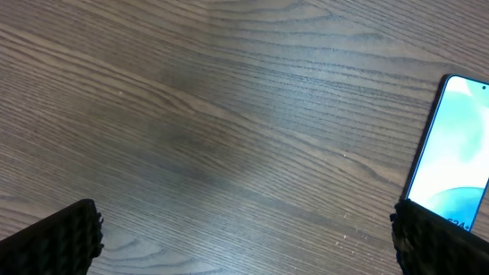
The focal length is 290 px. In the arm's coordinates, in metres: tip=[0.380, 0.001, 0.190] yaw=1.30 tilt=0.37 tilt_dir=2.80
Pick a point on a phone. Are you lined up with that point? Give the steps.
Phone: at (474, 109)
Going straight down, the gripper lands at: (233, 131)
Offset right in the image ≈ 0.236 m
Offset up in the image ≈ 0.024 m
Image right, in the arm's axes = (cos(yaw), sin(yaw)) = (cos(1.30), sin(1.30)) = (0.267, 0.964)
Image up, in the arm's axes = (-sin(yaw), cos(yaw)) = (-0.964, 0.267)
Move = offset right * image right + offset up * image up = 0.236 * (0.267, 0.964) + 0.024 * (-0.964, 0.267) = (0.040, 0.234) m
New position = tip + move = (0.380, 0.001) + (0.040, 0.234) = (0.420, 0.235) m
Length of the move = sqrt(0.040^2 + 0.234^2) = 0.237 m
Lined up (within 0.02 m)? 0.237 >= 0.02, so no
